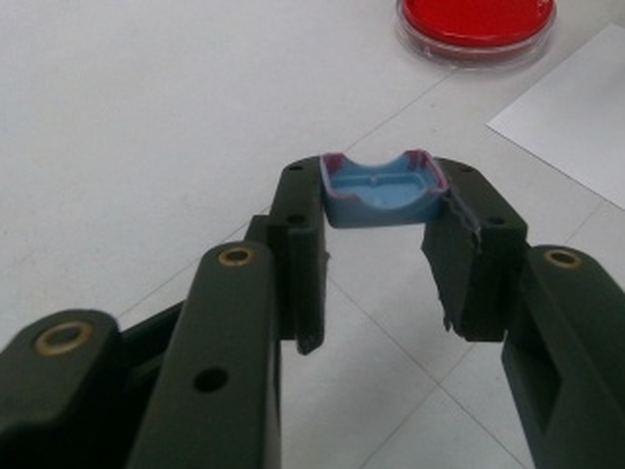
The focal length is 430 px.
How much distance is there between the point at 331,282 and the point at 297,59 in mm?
131

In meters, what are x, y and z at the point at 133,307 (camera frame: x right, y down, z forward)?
(-0.063, 0.026, 0.157)

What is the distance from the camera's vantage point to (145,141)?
7.98 inches

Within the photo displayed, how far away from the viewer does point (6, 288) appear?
0.168 metres

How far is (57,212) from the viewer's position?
0.610 feet

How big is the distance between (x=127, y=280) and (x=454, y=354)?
120mm

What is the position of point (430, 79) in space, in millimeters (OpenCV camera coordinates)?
(58, -76, 203)

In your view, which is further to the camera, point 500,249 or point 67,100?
point 67,100

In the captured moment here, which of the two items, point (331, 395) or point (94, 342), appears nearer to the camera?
point (94, 342)

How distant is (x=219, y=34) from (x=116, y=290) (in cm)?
15.8

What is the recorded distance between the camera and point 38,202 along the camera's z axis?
190 millimetres

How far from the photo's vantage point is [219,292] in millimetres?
65

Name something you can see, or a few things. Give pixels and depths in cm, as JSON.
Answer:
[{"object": "blue cap", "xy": [381, 188], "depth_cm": 8.3}]

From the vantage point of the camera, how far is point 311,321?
0.079m

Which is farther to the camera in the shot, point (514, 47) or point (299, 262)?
point (514, 47)

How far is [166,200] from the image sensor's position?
0.182 meters

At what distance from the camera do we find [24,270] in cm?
17.2

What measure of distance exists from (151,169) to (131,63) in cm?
8.3
